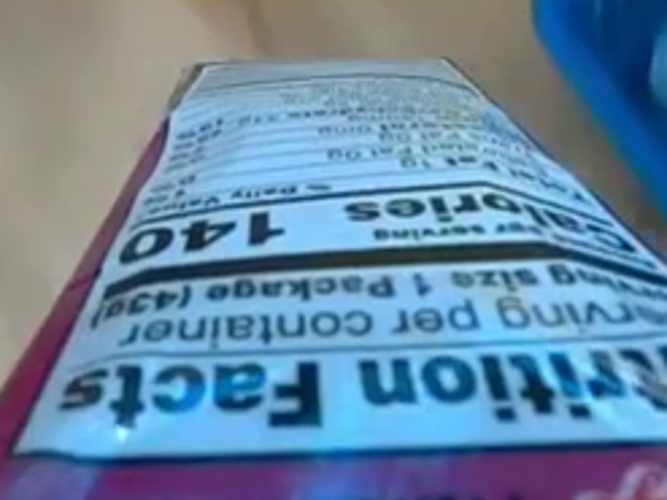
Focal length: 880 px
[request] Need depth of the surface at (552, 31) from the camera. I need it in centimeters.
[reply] 21.6
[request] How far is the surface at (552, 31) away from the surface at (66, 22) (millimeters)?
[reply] 170
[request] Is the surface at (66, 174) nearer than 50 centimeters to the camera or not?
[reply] yes
